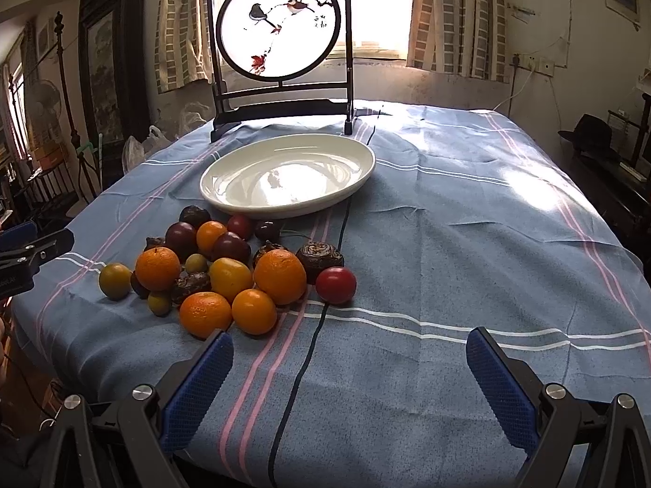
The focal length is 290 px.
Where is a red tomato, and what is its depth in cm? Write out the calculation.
Location: (335, 284)
Endpoints: (315, 285), (356, 285)
Span in the image = 356 − 315 = 41 px
Actual span ≈ 3.3 cm
Distance = focal length × actual span / span in the image = 290 × 3.3 / 41 = 23.3 cm
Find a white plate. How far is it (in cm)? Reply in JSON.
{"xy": [288, 176], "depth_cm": 41.8}
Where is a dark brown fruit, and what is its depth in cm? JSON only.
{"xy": [227, 246], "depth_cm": 25.9}
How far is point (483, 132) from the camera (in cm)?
61.1
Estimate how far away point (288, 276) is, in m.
0.223
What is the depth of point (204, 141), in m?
0.628
